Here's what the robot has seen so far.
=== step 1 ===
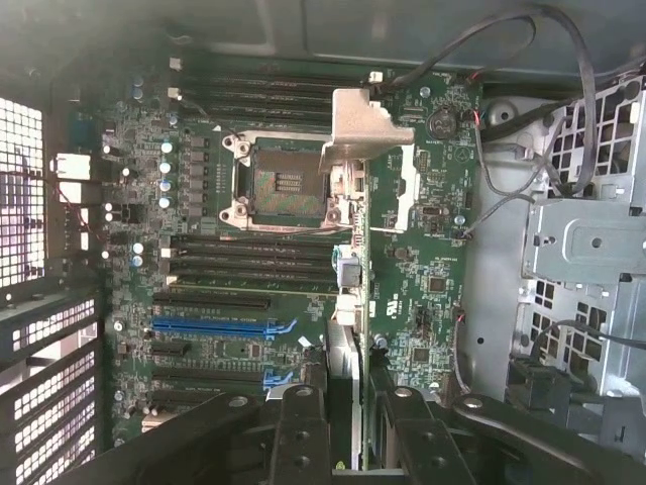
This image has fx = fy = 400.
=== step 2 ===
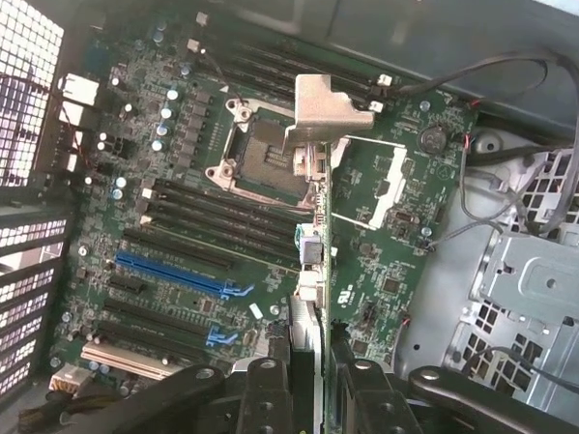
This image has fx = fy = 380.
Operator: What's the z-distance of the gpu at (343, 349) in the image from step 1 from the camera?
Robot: ~14.5 cm
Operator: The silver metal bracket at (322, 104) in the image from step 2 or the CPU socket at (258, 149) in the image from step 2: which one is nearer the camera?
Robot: the silver metal bracket
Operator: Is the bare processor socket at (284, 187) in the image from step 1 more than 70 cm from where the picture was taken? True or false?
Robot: false
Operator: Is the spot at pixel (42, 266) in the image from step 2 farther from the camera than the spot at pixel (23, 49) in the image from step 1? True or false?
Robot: true
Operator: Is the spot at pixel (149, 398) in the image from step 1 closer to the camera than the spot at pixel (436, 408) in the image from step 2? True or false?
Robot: false
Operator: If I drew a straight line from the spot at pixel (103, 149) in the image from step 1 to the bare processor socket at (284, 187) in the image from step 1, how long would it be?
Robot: ~14.0 cm
